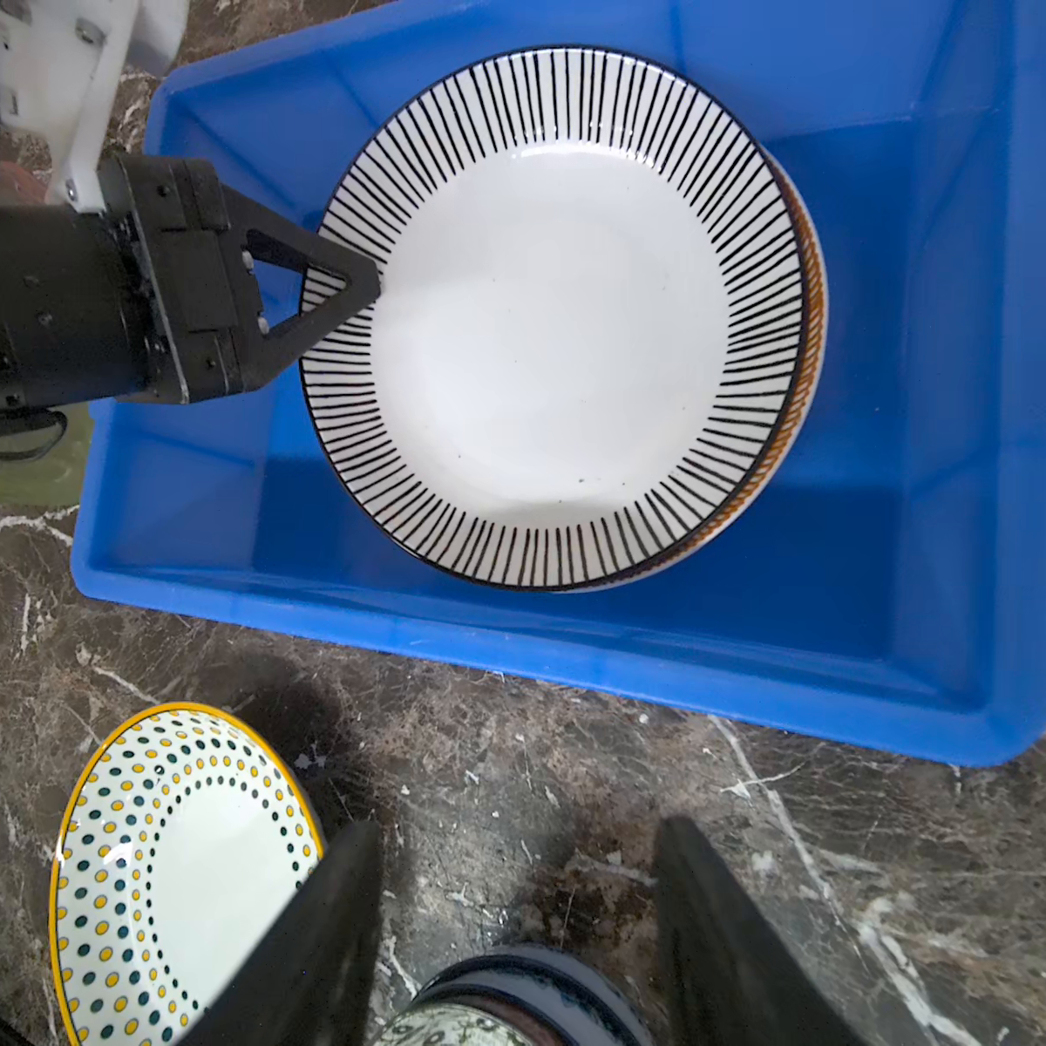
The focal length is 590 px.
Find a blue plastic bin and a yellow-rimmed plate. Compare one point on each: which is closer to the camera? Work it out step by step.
Blue plastic bin: at (859, 619), depth ≈ 23.2 cm
Yellow-rimmed plate: at (190, 837), depth ≈ 34.5 cm
Comparison: 23.2 < 34.5
Closer to the camera: blue plastic bin
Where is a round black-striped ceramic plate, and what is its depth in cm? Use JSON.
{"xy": [561, 394], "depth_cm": 25.8}
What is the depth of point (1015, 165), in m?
0.151
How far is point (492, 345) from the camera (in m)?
0.270
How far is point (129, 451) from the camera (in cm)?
28.2
